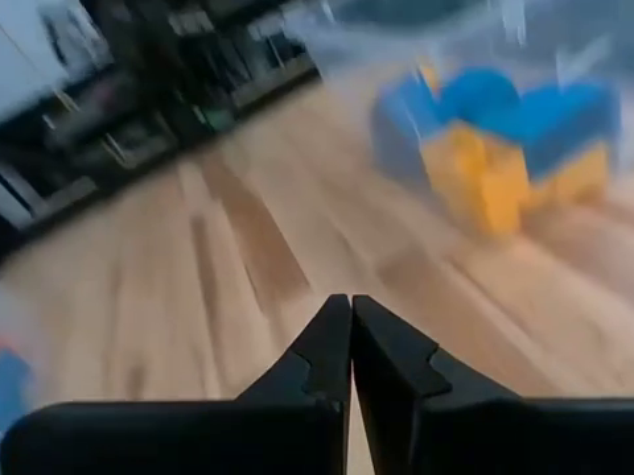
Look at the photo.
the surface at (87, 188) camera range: 27.7 inches
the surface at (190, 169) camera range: 25.5 inches
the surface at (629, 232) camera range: 9.9 inches
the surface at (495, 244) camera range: 11.2 inches
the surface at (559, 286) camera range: 9.6 inches
